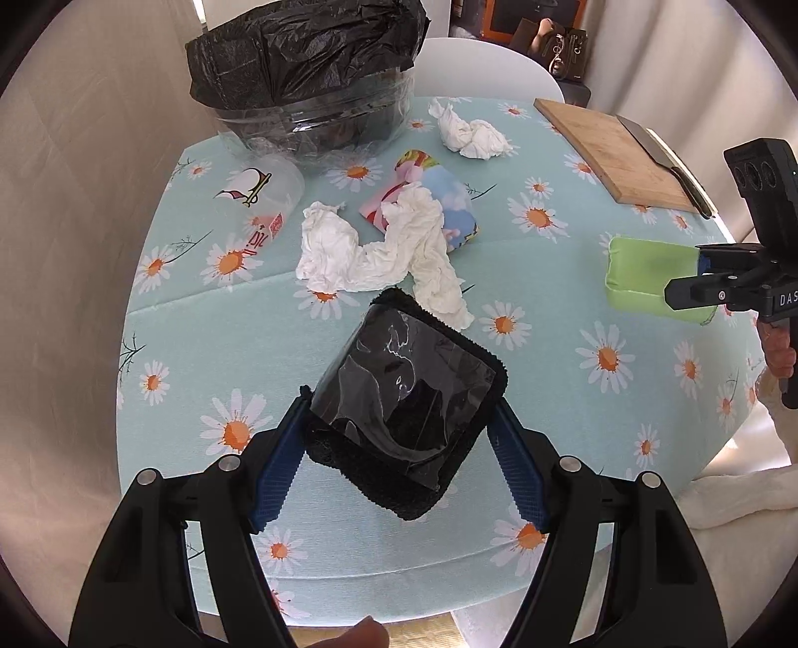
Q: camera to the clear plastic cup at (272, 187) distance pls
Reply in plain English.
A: Roughly 21.8 centimeters from the viewpoint.
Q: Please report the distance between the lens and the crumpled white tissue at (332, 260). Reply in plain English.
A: The crumpled white tissue at (332, 260) sits about 23.5 centimeters away.
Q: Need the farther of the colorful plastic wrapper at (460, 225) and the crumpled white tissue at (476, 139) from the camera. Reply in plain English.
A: I think the crumpled white tissue.
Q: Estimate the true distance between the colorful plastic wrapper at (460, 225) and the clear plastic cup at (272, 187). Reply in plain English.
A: 15.7 centimeters or so.
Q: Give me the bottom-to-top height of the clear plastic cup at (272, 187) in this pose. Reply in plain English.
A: It's 6.7 centimeters tall.
